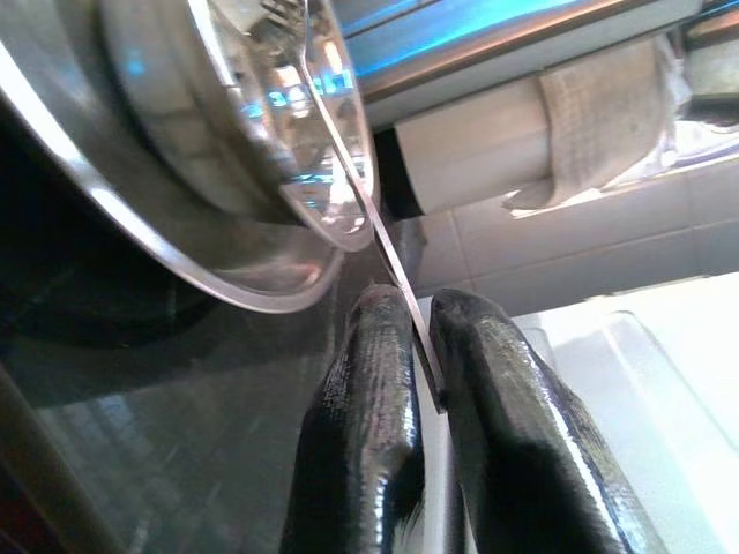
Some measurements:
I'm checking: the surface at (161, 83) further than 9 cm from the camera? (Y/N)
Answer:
Y
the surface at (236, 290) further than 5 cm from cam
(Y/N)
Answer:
Y
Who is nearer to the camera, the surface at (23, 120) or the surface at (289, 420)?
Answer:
The surface at (23, 120) sits closer.
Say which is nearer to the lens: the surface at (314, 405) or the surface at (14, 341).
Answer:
The surface at (314, 405) is nearer the lens.
